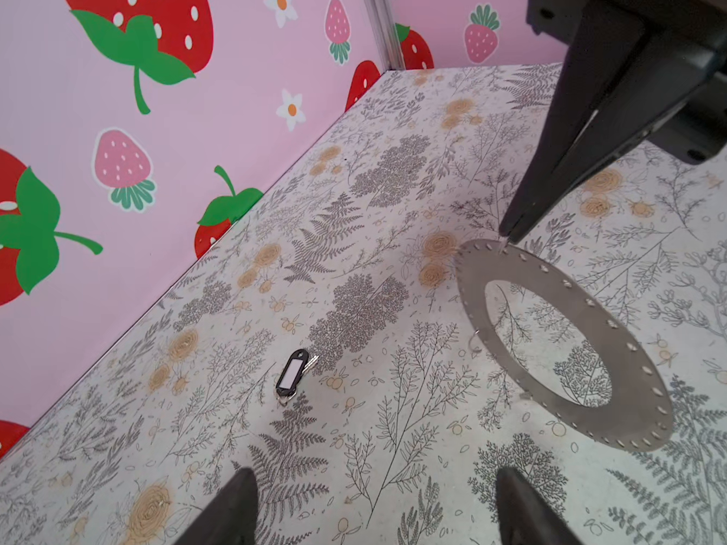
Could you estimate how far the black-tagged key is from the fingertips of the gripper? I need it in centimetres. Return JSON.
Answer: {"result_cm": 28.4}
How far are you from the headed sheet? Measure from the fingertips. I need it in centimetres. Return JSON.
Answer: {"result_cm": null}
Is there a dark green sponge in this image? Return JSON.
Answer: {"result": false}
